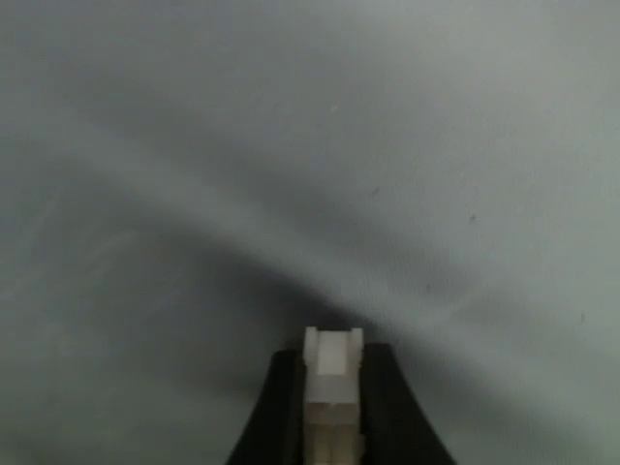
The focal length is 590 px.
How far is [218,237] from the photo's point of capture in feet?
0.40

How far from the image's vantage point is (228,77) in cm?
11.0

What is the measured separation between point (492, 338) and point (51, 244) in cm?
9.5

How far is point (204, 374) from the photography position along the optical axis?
0.436ft

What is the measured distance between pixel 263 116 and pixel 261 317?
0.142 feet

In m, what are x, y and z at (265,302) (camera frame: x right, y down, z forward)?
(-0.009, 0.015, 0.126)

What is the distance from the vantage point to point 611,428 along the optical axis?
0.444ft

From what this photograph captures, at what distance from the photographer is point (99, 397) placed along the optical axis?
0.14 meters

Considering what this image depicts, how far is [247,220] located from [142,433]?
0.06m

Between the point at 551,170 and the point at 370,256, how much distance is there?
39 millimetres

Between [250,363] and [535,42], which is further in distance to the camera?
[250,363]

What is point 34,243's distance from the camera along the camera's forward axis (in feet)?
0.40

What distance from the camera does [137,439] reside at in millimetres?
139

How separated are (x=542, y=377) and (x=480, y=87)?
6.6cm

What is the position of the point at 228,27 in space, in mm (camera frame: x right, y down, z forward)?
(-15, -37, 107)

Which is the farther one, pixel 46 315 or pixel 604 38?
pixel 46 315

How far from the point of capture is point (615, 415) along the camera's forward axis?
0.13 metres

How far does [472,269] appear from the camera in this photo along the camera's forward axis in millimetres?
123

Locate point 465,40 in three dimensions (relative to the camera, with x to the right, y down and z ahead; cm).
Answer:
(2.8, -3.5, 10.7)

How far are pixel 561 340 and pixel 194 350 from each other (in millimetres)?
80

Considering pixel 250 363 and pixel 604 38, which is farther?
pixel 250 363
